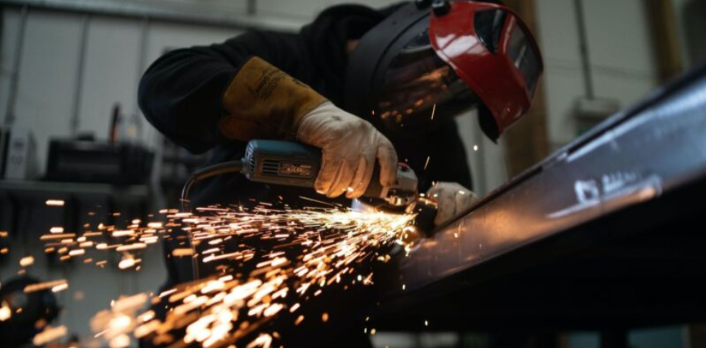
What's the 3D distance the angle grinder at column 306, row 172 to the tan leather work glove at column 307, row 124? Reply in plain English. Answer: Looks like 7.4 cm.
